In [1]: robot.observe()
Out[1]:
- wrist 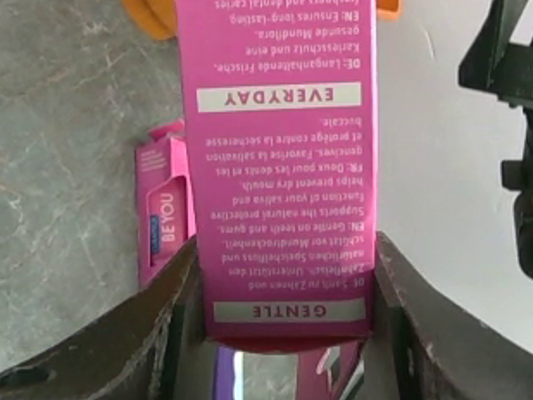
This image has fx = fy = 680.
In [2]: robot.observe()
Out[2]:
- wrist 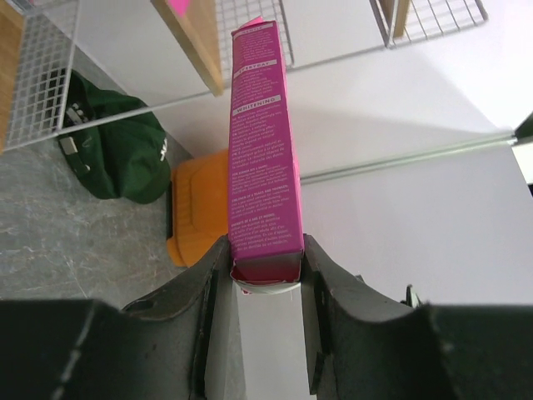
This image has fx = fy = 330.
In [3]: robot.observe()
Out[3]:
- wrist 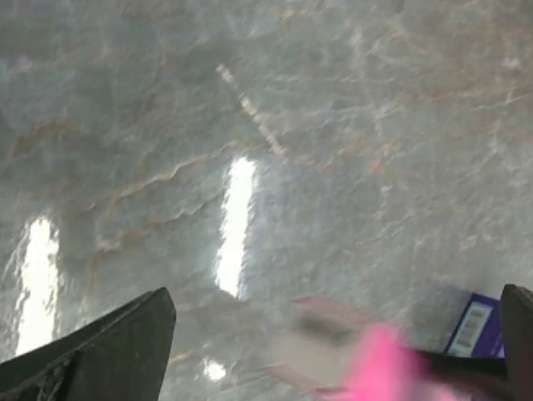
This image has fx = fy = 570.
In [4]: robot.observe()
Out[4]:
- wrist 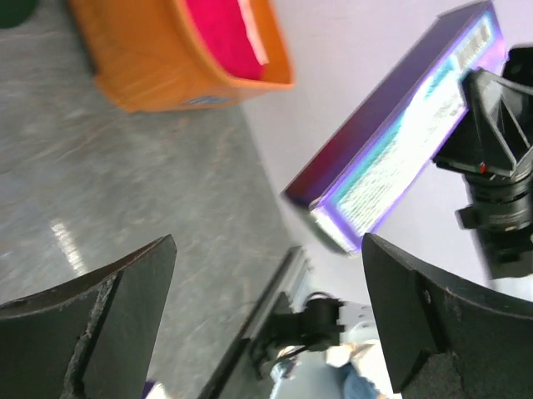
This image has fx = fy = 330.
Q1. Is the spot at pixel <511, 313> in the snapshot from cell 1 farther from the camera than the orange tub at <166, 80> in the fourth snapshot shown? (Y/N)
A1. Y

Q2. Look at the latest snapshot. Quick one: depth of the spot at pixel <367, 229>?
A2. about 19.0 centimetres

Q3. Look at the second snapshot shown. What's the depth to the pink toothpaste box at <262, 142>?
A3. about 15.6 centimetres

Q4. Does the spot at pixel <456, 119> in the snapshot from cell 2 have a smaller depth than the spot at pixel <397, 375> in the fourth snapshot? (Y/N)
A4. N

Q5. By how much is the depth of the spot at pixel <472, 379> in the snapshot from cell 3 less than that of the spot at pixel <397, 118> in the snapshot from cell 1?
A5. 74.2 centimetres

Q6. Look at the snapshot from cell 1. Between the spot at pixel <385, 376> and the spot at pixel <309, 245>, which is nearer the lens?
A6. the spot at pixel <385, 376>

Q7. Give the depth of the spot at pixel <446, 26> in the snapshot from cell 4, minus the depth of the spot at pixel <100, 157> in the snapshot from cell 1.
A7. -30.8 centimetres

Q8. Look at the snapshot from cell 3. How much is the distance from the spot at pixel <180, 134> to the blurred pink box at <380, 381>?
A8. about 14.8 centimetres

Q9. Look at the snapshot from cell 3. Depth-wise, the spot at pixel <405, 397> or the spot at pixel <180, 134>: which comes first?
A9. the spot at pixel <405, 397>

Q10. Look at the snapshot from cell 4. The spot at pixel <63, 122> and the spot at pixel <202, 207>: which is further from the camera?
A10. the spot at pixel <202, 207>

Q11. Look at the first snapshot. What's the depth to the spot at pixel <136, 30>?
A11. about 60.7 centimetres

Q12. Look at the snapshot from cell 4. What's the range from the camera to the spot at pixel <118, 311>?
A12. about 9.4 centimetres

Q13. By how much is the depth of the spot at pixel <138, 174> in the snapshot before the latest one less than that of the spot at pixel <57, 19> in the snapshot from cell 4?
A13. 12.4 centimetres

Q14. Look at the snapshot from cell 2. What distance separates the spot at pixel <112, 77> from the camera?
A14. about 57.6 centimetres

